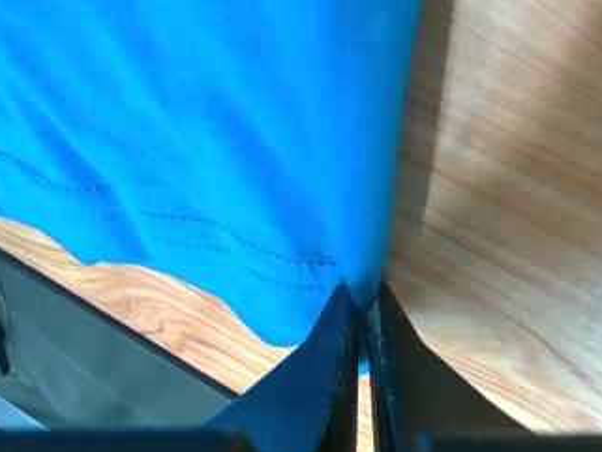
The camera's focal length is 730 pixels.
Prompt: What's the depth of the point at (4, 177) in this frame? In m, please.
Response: 0.198 m.

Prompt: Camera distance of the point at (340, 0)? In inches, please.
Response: 4.0 in.

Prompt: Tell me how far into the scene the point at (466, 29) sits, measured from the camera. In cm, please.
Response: 9.8 cm.

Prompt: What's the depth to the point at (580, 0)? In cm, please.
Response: 8.6 cm.

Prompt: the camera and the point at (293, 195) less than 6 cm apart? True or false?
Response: False.

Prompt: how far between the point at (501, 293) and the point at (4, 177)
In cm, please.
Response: 13.6 cm.

